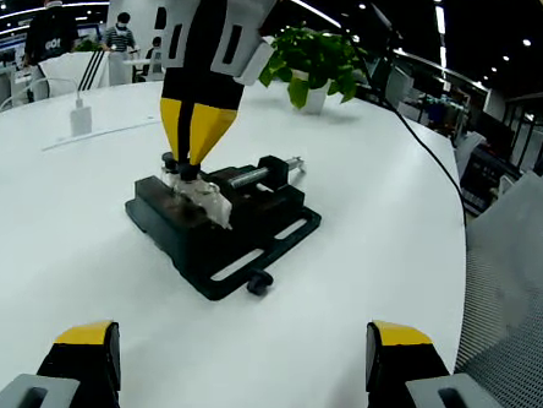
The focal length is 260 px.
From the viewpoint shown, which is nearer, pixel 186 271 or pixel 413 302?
pixel 186 271

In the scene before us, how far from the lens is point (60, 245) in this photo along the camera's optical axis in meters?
0.163

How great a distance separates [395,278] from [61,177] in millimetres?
397

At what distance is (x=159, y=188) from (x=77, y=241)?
3.49 inches

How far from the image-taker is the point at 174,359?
0.120 m

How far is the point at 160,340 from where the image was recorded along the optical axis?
128 mm

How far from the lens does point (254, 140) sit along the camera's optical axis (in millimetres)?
461

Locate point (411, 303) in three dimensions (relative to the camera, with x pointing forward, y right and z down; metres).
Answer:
(0.195, 0.127, 0.085)

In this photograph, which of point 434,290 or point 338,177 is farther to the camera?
point 338,177

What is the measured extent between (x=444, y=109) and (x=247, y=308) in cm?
542.8

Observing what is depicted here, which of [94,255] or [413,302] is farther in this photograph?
[413,302]

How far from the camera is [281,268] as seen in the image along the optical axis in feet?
0.665

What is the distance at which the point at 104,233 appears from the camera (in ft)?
0.622

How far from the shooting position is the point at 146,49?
436.9cm

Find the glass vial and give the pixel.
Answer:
[210,201]

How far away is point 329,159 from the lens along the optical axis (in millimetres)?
448

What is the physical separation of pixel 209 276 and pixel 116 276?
70 millimetres

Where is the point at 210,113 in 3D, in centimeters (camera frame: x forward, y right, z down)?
(15.2, -3.7, -5.7)
